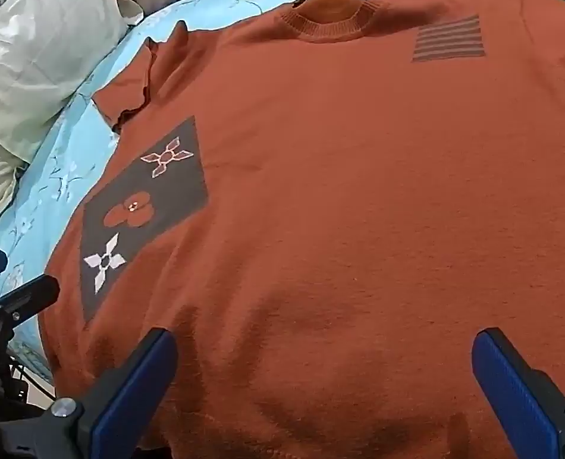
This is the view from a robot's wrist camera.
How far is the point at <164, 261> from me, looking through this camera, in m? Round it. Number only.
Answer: 0.27
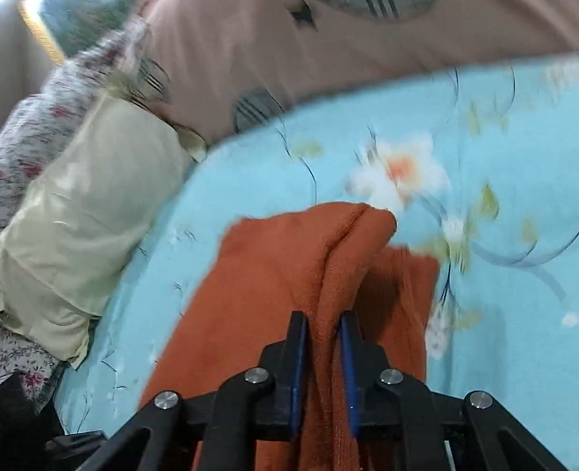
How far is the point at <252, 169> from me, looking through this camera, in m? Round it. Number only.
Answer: 0.44
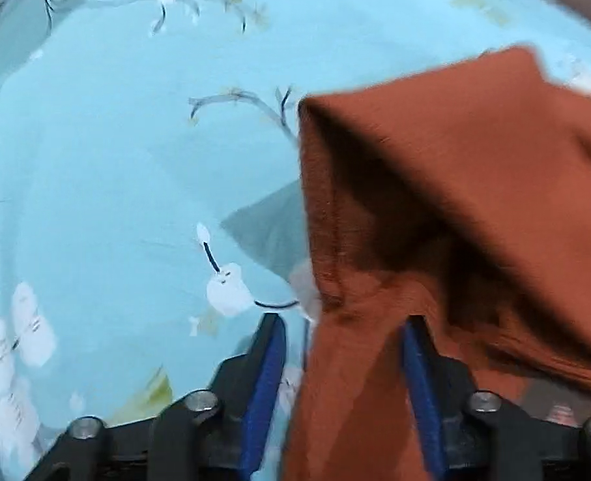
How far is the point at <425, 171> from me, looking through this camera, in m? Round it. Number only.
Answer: 0.12
